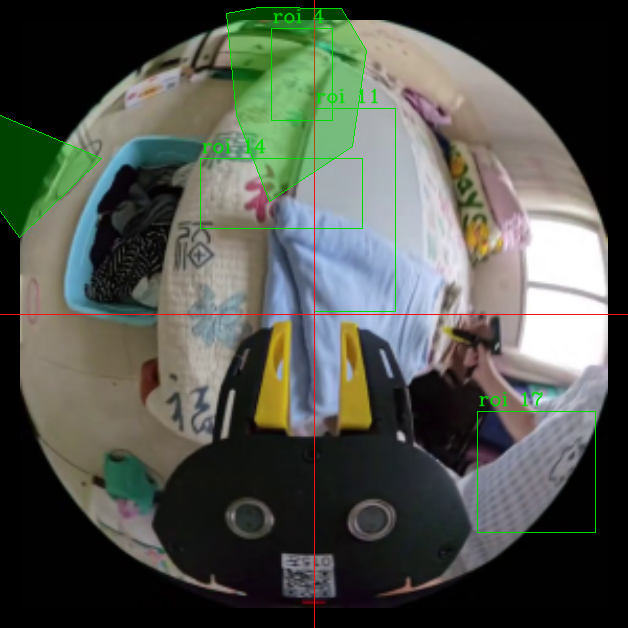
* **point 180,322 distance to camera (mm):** 204
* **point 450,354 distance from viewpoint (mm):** 745
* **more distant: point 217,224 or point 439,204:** point 439,204
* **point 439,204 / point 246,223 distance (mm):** 1000
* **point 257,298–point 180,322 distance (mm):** 123
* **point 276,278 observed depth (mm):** 247
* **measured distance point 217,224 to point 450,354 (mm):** 1074
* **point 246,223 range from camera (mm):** 234
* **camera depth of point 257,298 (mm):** 256
